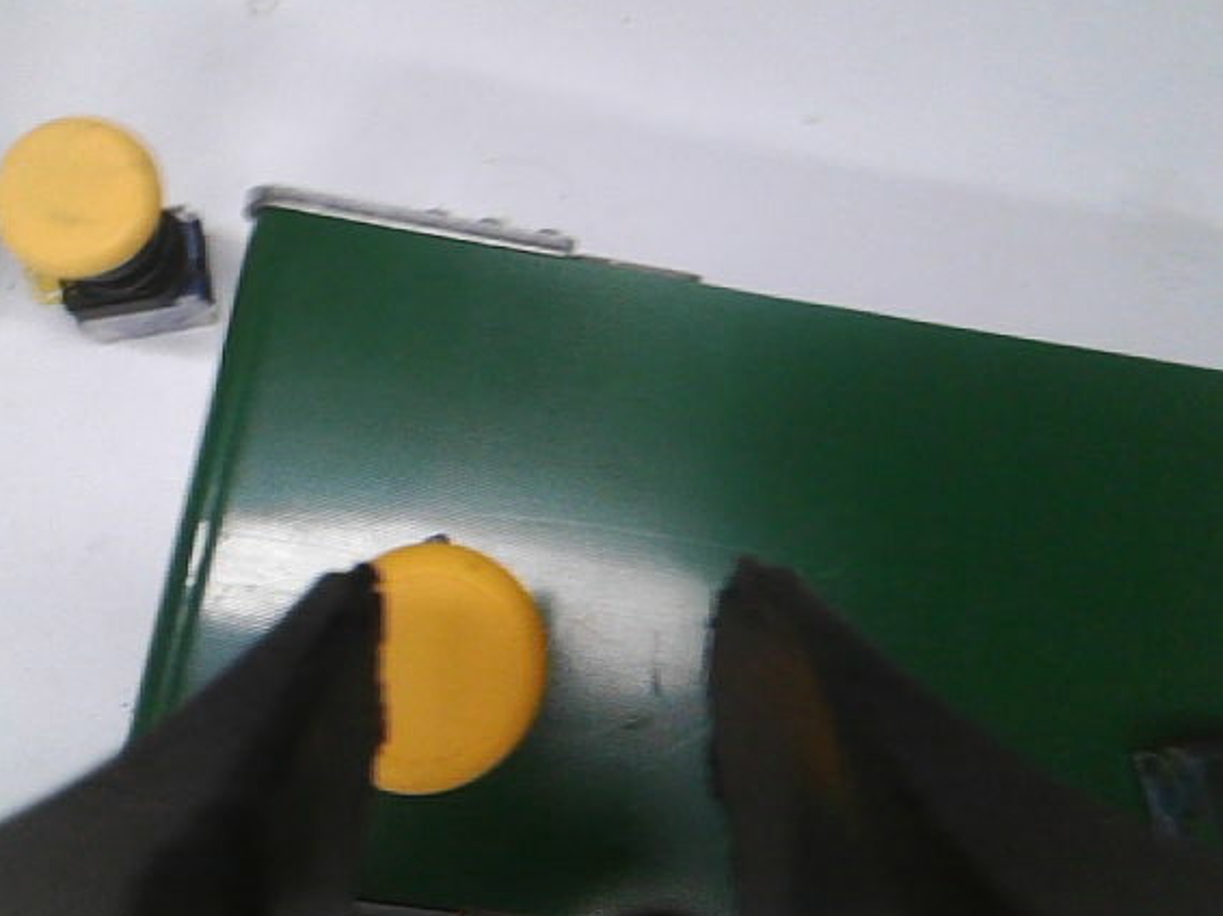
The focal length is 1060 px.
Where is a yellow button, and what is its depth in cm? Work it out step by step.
Location: (461, 668)
Endpoints: (460, 547), (460, 785)
Apparent span = 785 - 547 = 238 px
Actual span ~ 4.3 cm
Distance from the camera = focal length * actual span / apparent span = 1060 * 4.3 / 238 = 19.2 cm
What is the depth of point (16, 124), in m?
0.324
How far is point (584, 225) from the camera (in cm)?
33.7
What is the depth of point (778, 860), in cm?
10.3
